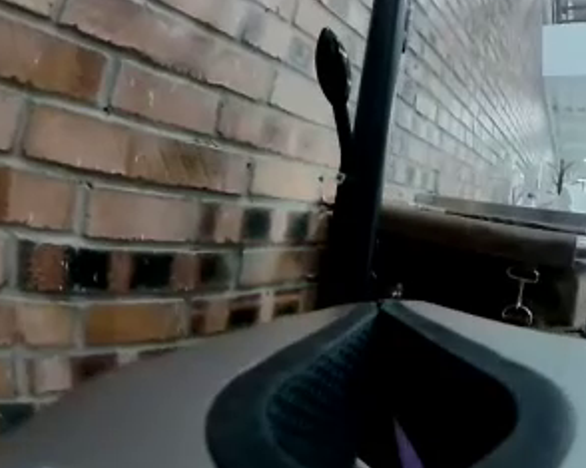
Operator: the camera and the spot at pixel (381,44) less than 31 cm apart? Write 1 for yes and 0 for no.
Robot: 1
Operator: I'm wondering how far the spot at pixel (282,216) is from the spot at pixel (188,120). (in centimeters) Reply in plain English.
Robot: Approximately 18.5 cm.
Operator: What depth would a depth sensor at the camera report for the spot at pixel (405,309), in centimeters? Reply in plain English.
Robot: I'd say 10.2 cm.
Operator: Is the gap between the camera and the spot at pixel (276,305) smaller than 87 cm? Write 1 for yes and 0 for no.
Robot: 1
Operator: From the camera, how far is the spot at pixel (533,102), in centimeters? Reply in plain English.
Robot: Around 181.3 cm.
